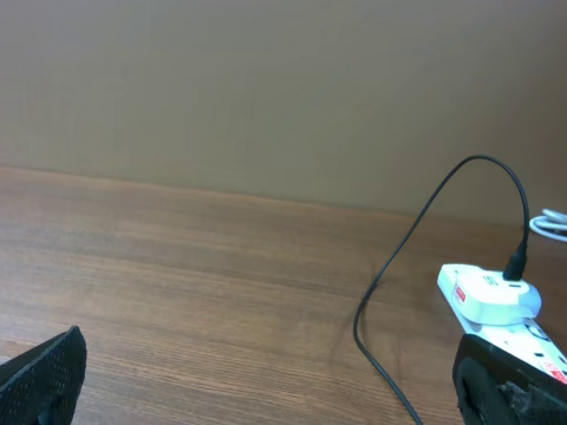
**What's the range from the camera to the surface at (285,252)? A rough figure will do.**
About 19 inches from the camera.

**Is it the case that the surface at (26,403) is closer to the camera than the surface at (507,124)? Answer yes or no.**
Yes.

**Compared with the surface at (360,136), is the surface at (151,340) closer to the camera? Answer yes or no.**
Yes.

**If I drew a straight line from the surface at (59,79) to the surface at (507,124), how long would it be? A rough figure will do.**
Roughly 27 inches in a straight line.

